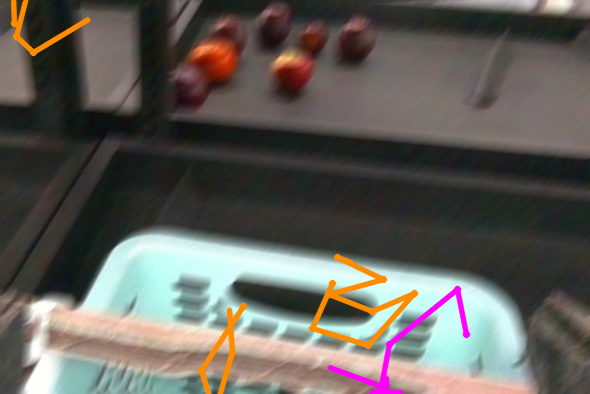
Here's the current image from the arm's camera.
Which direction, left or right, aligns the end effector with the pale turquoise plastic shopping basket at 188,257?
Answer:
left
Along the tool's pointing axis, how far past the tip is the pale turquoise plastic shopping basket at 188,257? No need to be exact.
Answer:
about 30 cm
